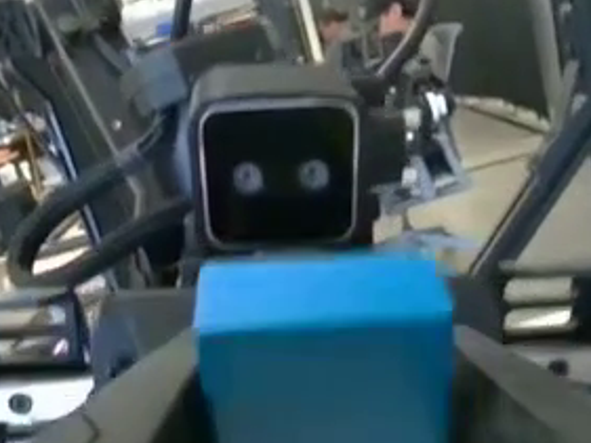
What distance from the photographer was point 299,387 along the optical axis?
0.083m

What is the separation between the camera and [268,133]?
0.598 ft

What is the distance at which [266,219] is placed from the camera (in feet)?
0.640

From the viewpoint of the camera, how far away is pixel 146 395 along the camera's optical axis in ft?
0.251

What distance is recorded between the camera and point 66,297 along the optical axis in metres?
0.177

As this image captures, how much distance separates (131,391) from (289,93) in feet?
0.383

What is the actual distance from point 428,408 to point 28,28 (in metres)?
0.369

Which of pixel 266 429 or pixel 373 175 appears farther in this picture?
pixel 373 175

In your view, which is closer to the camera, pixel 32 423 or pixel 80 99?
pixel 32 423

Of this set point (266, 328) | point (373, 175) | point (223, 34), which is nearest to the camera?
point (266, 328)

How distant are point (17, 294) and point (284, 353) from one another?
12.0cm

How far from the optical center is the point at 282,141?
184 millimetres

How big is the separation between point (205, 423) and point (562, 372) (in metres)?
0.121

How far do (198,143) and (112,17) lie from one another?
9.11 inches

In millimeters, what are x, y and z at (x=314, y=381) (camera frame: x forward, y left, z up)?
(82, -2, -19)

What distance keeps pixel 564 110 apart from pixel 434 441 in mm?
413

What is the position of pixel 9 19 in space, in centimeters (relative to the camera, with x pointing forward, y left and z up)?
(39.7, 16.8, 11.9)

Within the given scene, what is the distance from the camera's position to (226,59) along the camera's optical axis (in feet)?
0.794

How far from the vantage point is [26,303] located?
6.88 inches

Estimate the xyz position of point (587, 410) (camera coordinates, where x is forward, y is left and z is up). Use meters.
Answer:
(0.076, -0.033, -0.021)

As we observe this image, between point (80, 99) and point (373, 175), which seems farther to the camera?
point (80, 99)

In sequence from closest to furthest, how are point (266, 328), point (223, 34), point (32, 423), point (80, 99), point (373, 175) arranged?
point (266, 328), point (32, 423), point (373, 175), point (223, 34), point (80, 99)

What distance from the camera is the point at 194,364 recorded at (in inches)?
3.46
